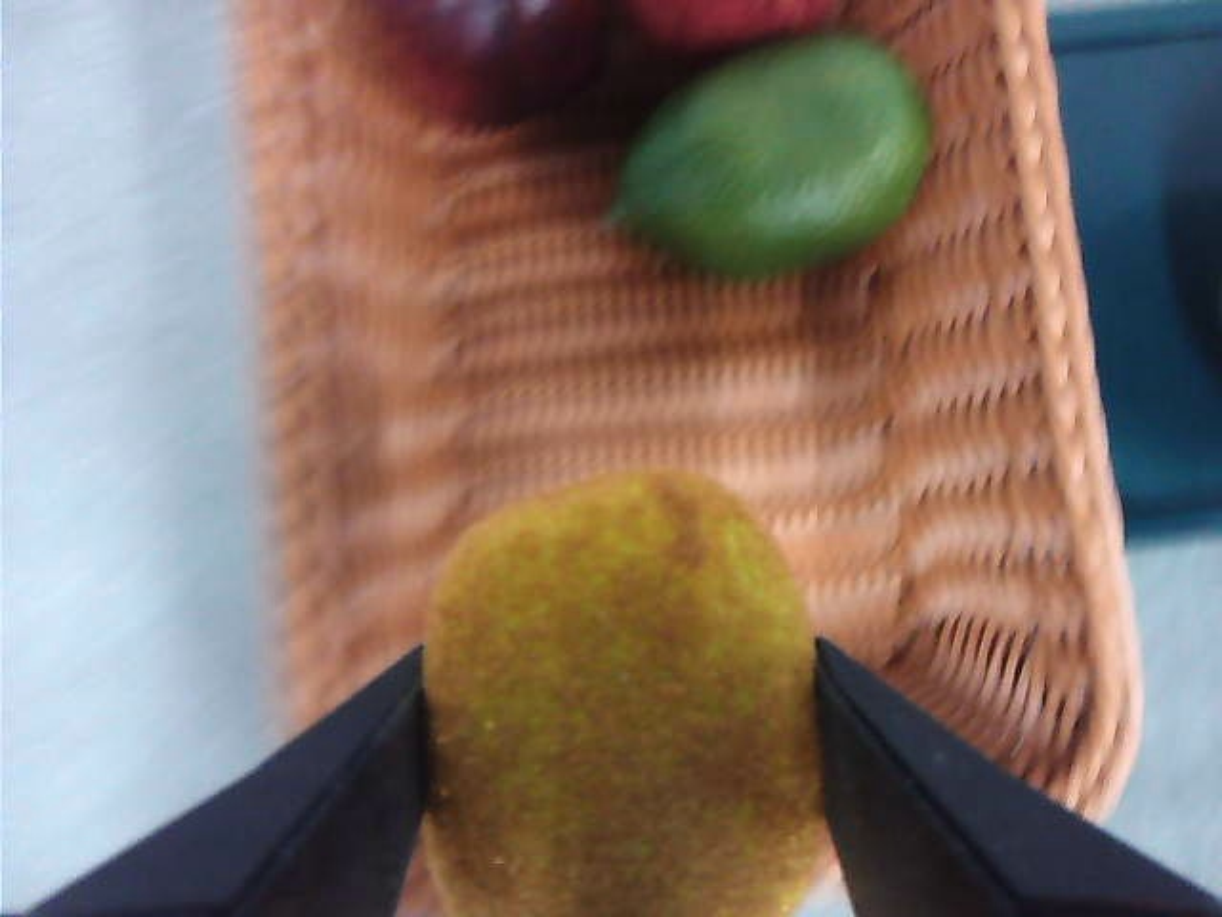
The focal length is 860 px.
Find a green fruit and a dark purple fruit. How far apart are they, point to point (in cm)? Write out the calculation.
Green fruit: pixel (778, 155), depth ≈ 21.9 cm
Dark purple fruit: pixel (493, 42), depth ≈ 22.5 cm
Gap in the image plane ≈ 7.9 cm
Depth gap = 22.5 - 21.9 = 0.6 cm
Distance = √(gap in the image plane² + depth gap²) = √(7.9² + 0.6²) = 7.9 cm
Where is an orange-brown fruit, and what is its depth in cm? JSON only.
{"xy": [625, 694], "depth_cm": 10.2}
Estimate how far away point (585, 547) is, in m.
0.108
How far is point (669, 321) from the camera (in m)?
0.268
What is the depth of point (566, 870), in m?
0.102
